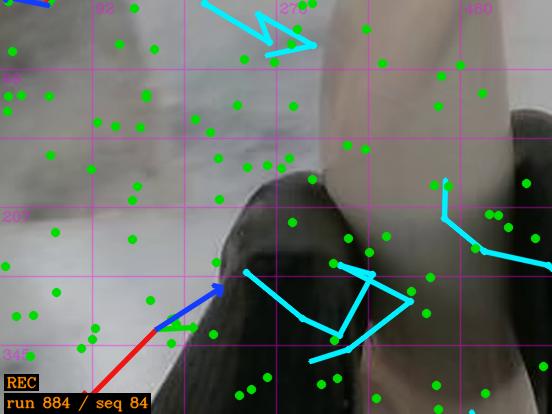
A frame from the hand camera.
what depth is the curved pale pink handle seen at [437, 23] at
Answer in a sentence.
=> Along the camera's viewing axis, the curved pale pink handle seen at [437, 23] is 6.8cm out.
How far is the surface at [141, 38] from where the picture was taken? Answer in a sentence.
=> From the lens, the surface at [141, 38] is about 83.7cm away.
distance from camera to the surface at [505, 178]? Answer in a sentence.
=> Along the camera's viewing axis, the surface at [505, 178] is 8.2cm out.
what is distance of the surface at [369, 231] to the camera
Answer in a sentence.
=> The camera is separated from the surface at [369, 231] by 8.4cm.
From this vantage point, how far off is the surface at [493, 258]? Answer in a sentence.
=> From the viewpoint of this photo, the surface at [493, 258] is 8.6cm away.
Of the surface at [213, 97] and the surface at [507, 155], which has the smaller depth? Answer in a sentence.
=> Of the two, the surface at [213, 97] and the surface at [507, 155], the one nearest the camera is the surface at [507, 155].
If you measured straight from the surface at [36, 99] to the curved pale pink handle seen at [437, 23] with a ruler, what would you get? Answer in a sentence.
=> The surface at [36, 99] and the curved pale pink handle seen at [437, 23] are 81.6cm apart.
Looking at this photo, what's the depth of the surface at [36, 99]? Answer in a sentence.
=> The estimated depth of the surface at [36, 99] from the camera is 84.0cm.
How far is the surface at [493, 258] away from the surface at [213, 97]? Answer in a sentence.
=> The distance separating the surface at [493, 258] and the surface at [213, 97] is roughly 73.6cm.
